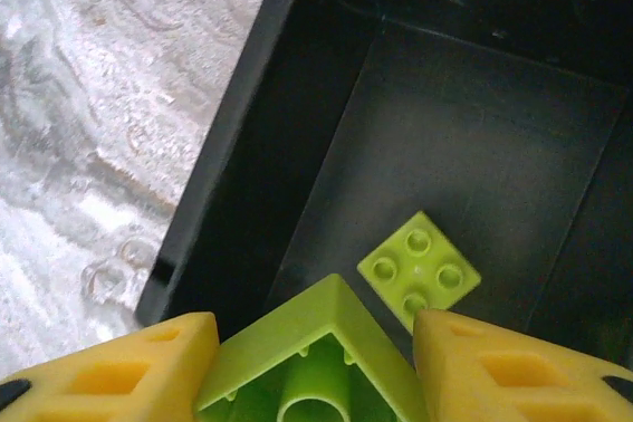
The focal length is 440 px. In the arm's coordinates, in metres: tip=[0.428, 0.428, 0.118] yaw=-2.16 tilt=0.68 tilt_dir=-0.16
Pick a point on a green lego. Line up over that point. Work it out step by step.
Green lego: pixel (416, 271)
Going straight down, the gripper lands at: (315, 331)
Gap right in the picture ≈ 0.015 m
Gap up in the picture ≈ 0.008 m
Picture right, in the arm's axes = (cos(yaw), sin(yaw)) = (cos(-2.16), sin(-2.16)) = (-0.556, -0.831)
Picture up, in the arm's axes = (-sin(yaw), cos(yaw)) = (0.831, -0.556)
Move = gap right × picture right + gap up × picture up = 0.015 × (-0.556, -0.831) + 0.008 × (0.831, -0.556) = (-0.002, -0.017) m
Goal = tip + move = (0.428, 0.428) + (-0.002, -0.017) = (0.426, 0.411) m
Distance to move = √((-0.002)² + (-0.017)²) = 0.017 m
Lined up before the move (within 0.02 m)? 0.017 < 0.02, so yes
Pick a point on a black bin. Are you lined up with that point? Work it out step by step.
Black bin: pixel (461, 70)
Going straight down, the gripper lands at: (315, 331)
Gap right in the picture ≈ 0.035 m
Gap up in the picture ≈ 0.086 m
Picture right, in the arm's axes = (cos(yaw), sin(yaw)) = (cos(-2.16), sin(-2.16)) = (-0.556, -0.831)
Picture up, in the arm's axes = (-sin(yaw), cos(yaw)) = (0.831, -0.556)
Move = gap right × picture right + gap up × picture up = 0.035 × (-0.556, -0.831) + 0.086 × (0.831, -0.556) = (0.052, -0.077) m
Goal = tip + move = (0.428, 0.428) + (0.052, -0.077) = (0.480, 0.351) m
Distance to move = √(0.052² + (-0.077)²) = 0.093 m
Lined up (within 0.02 m)? 0.093 ≥ 0.02, so no
